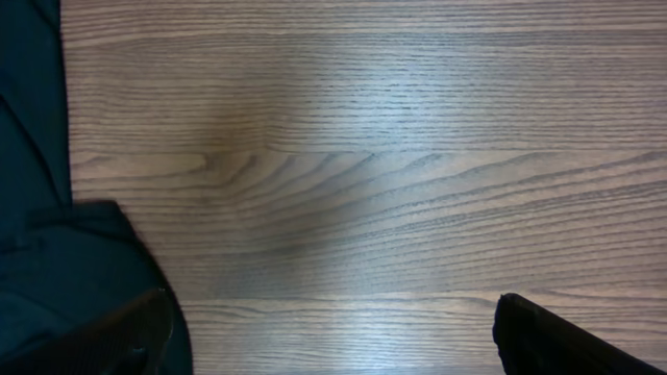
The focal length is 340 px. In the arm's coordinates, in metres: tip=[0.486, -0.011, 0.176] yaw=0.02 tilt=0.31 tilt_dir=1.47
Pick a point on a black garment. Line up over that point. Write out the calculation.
Black garment: pixel (77, 265)
Spot straight below the gripper: (325, 196)
Gap right in the picture ≈ -0.195 m
Gap up in the picture ≈ -0.053 m
Picture right, in the arm's axes = (cos(yaw), sin(yaw)) = (cos(0.02), sin(0.02)) = (1.000, 0.020)
Picture up, in the arm's axes = (-sin(yaw), cos(yaw)) = (-0.020, 1.000)
Move = gap right × picture right + gap up × picture up = -0.195 × (1.000, 0.020) + (-0.053) × (-0.020, 1.000) = (-0.194, -0.057) m
New position = tip + move = (0.486, -0.011) + (-0.194, -0.057) = (0.292, -0.068) m
Length of the move = √((-0.194)² + (-0.057)²) = 0.202 m
Lined up before the move (within 0.02 m)? 0.202 ≥ 0.02, so no
